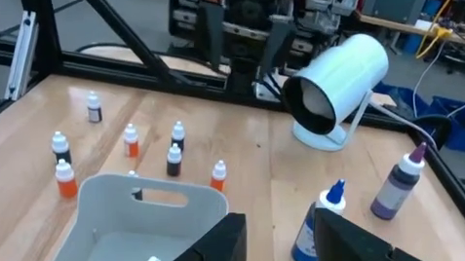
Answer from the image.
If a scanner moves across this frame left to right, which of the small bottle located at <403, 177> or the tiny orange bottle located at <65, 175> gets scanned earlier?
The tiny orange bottle
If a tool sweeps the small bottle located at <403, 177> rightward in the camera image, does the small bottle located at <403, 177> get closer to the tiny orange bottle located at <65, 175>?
No
